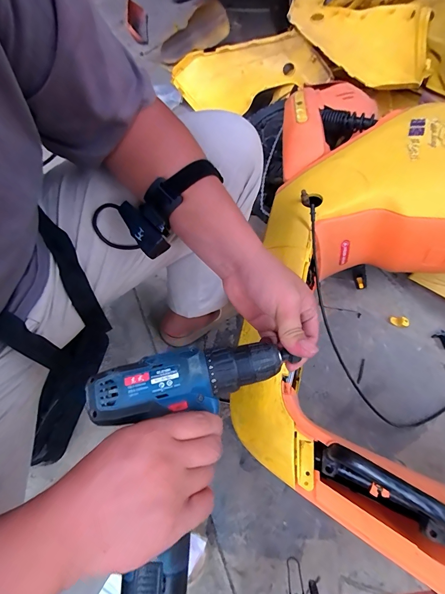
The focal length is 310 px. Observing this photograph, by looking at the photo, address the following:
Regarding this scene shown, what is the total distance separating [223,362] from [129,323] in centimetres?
56.2

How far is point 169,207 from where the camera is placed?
344 mm

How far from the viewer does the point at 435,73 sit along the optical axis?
0.950 meters

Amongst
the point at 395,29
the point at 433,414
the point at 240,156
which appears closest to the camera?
the point at 240,156

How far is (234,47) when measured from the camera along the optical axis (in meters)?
1.109

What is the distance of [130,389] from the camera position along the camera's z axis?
0.276 meters

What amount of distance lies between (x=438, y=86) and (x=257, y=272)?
109.2 cm

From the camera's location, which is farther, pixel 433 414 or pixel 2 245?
pixel 433 414

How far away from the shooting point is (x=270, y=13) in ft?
4.425

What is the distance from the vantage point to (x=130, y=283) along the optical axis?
481mm

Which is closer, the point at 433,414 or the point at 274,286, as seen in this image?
the point at 274,286

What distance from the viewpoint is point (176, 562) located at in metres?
0.235

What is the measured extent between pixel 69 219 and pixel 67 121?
0.157 meters

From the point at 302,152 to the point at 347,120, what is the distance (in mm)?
173

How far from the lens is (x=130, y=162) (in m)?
0.347

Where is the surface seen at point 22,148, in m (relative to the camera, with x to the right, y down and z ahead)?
(-0.165, -0.122, 0.258)

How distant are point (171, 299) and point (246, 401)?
26.4cm

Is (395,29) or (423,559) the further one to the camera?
(395,29)

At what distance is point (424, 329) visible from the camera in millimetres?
782

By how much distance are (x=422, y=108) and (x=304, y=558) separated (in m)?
0.951

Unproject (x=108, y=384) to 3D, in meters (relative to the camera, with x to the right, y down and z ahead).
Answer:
(-0.101, 0.078, 0.280)

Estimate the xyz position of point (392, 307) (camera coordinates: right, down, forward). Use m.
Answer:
(0.439, 0.027, 0.812)

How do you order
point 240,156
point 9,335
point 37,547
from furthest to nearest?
point 240,156 → point 9,335 → point 37,547
